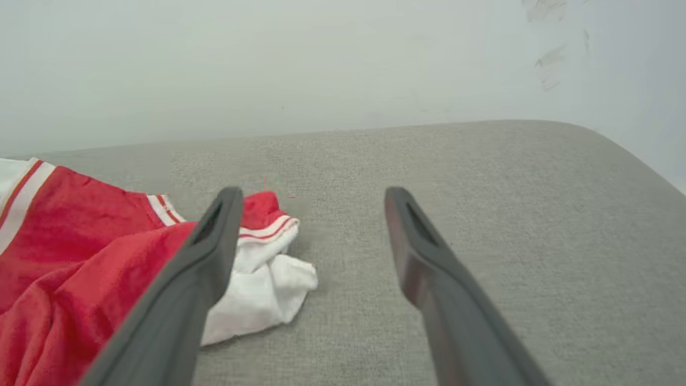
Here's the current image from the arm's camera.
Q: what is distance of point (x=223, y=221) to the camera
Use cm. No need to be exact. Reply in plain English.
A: Point (x=223, y=221) appears at a camera distance of 9 centimetres.
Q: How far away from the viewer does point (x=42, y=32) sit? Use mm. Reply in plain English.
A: Point (x=42, y=32) sits 523 millimetres from the camera.
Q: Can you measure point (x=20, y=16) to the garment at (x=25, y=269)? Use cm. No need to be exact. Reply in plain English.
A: As the crow flies, point (x=20, y=16) to the garment at (x=25, y=269) is 53 centimetres.
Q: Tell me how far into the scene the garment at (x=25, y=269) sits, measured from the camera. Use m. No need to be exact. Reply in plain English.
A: The camera is separated from the garment at (x=25, y=269) by 0.23 metres.
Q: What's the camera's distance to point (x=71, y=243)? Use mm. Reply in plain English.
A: Point (x=71, y=243) lies at roughly 252 millimetres from the camera.
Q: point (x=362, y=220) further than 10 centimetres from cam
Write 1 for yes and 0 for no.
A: 1
